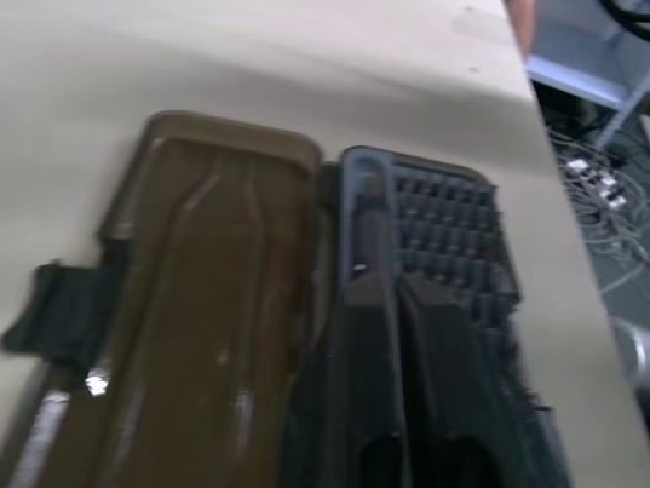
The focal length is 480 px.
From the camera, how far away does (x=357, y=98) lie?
0.939 ft

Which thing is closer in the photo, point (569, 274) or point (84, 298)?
point (84, 298)

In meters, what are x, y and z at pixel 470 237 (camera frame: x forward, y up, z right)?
(0.208, 0.003, 0.064)

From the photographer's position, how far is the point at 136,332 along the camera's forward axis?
16.3cm

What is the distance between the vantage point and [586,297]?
22.9 cm

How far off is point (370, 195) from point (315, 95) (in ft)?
0.32

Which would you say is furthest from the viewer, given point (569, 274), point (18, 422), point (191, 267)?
point (569, 274)

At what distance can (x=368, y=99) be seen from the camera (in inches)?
11.40

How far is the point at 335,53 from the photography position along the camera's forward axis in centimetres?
31.4

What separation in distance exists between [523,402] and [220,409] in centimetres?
11.4

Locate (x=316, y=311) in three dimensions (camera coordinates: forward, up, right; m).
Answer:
(0.181, -0.026, -0.003)

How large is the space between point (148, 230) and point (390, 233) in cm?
9.6

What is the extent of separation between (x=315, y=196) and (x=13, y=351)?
12.9 cm

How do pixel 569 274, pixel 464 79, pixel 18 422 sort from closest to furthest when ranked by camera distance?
pixel 18 422, pixel 569 274, pixel 464 79

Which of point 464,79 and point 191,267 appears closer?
point 191,267

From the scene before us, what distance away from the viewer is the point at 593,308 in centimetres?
22.5

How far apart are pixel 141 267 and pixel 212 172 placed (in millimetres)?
59

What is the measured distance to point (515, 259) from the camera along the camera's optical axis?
23.4 cm

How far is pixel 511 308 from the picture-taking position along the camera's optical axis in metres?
0.19

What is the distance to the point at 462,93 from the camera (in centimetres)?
32.3

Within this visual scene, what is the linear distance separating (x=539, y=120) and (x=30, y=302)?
0.32m

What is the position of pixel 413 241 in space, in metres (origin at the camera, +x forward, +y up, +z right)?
(0.199, 0.001, 0.037)
